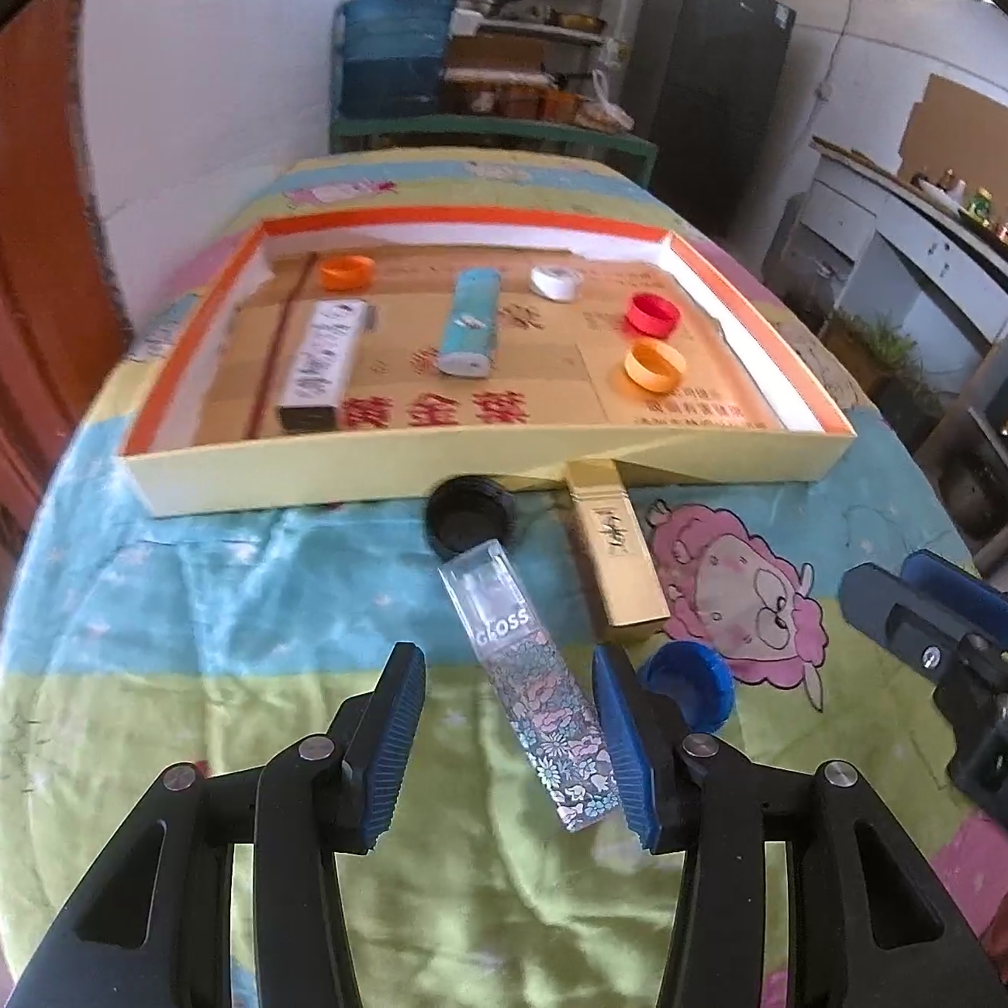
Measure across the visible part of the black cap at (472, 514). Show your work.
Real size ≈ 3.0 cm
Opposite edges: (423, 527), (513, 504)
Apparent size = √((513 − 423)² + (527 − 504)²) = 93 px
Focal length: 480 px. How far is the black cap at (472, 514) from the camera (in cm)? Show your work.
Depth = focal length × real size ÷ apparent size = 480 × 3.0 ÷ 93 = 15.5 cm
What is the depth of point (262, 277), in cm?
24.8
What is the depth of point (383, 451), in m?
0.140
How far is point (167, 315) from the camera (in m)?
0.224
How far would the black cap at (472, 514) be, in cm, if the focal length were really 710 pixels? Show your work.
Depth = focal length × real size ÷ apparent size = 710 × 3.0 ÷ 93 = 22.9 cm
